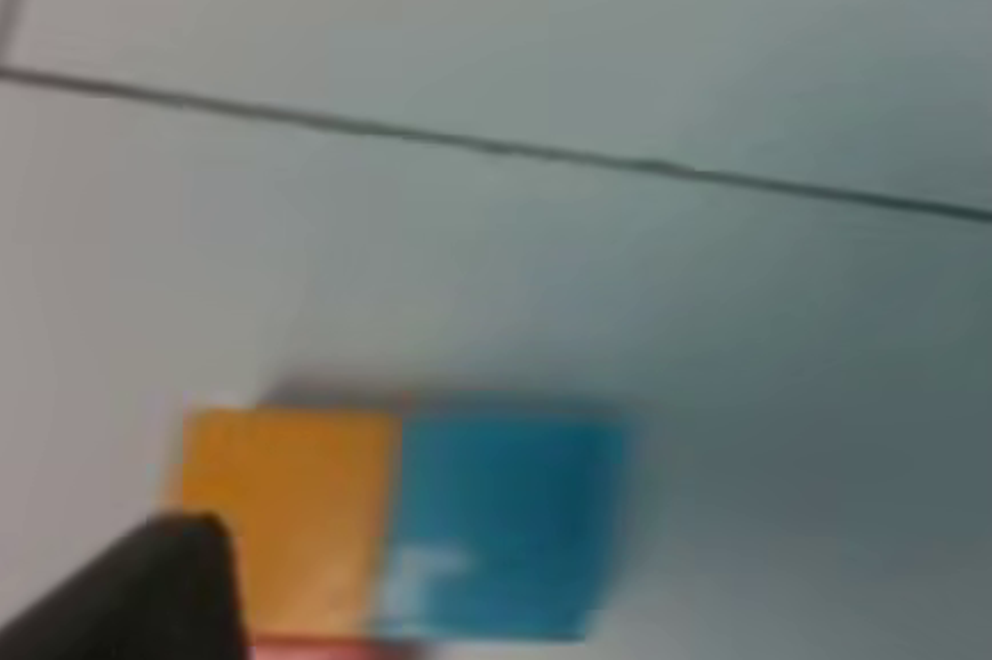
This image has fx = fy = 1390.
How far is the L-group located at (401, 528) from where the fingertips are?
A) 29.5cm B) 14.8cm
B)

